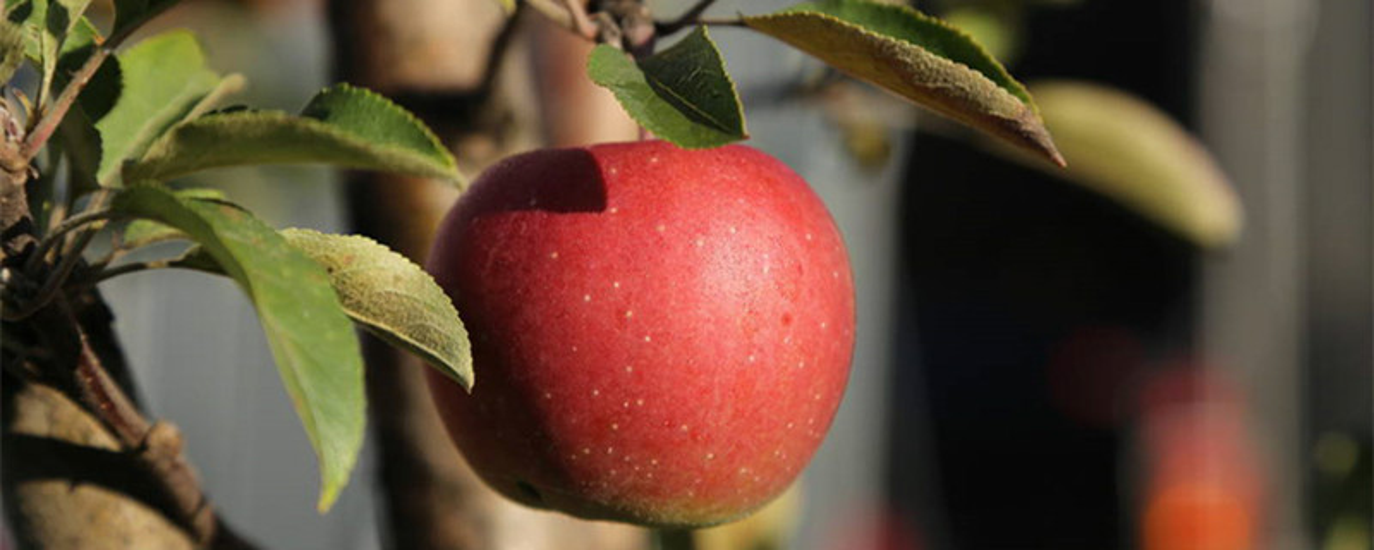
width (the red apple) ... 78 millimeters
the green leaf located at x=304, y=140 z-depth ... 437 millimeters
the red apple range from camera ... 492 millimeters
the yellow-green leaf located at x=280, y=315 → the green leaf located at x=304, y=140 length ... 55 millimeters
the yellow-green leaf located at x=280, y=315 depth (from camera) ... 391 millimeters
